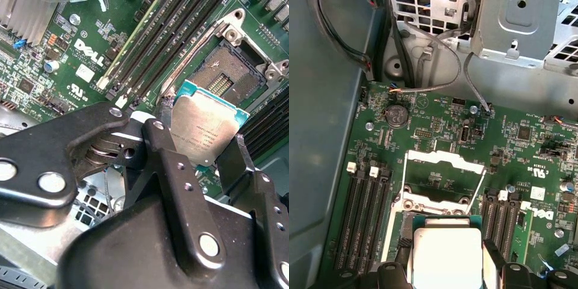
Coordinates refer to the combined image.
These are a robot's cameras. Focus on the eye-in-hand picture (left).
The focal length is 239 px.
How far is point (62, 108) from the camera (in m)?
0.223
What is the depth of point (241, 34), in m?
0.177
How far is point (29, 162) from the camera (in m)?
0.064
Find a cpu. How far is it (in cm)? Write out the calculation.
Location: (206, 123)
Opposite edges: (171, 111), (229, 142)
Apparent size = √((229 - 171)² + (142 - 111)²) = 66 px
True size ≈ 4.1 cm
Depth = focal length · true size / apparent size = 239 · 4.1 / 66 = 14.8 cm
